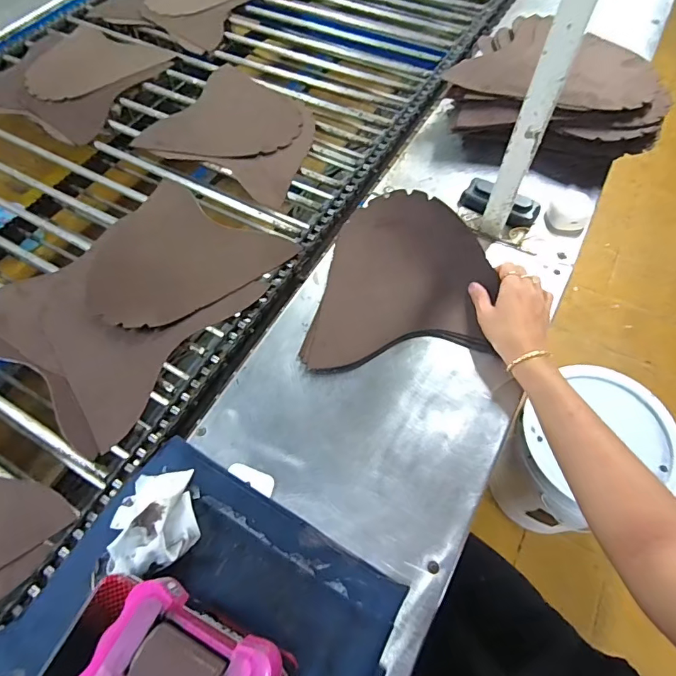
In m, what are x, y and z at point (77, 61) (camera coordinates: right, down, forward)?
(-0.510, -0.540, 0.870)

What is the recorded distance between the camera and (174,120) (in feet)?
2.56

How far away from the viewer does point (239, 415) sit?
499mm

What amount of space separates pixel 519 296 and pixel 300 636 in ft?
1.31

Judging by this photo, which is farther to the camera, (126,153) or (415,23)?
(415,23)

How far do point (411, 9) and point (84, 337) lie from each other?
39.07 inches

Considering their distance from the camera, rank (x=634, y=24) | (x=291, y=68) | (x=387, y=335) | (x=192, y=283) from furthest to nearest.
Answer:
1. (x=634, y=24)
2. (x=291, y=68)
3. (x=192, y=283)
4. (x=387, y=335)

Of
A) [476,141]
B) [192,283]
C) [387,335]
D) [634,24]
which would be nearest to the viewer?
[387,335]

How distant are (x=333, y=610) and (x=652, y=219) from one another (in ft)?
5.95

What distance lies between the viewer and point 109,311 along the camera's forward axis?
57.1 centimetres

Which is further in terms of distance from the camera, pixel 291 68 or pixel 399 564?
pixel 291 68

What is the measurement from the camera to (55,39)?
0.93m

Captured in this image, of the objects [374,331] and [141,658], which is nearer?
[141,658]

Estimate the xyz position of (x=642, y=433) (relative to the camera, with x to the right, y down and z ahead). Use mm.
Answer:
(594, 186, 868)

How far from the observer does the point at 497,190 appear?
571 mm

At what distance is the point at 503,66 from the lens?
2.146ft

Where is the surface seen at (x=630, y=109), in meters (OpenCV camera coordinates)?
(0.411, -0.321, 0.626)

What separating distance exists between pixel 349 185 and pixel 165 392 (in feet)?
1.36

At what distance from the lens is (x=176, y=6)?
3.237 ft

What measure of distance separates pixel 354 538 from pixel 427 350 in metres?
0.22

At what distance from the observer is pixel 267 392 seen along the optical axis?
1.668ft

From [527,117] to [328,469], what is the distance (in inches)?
16.97

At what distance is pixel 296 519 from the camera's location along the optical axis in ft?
1.43
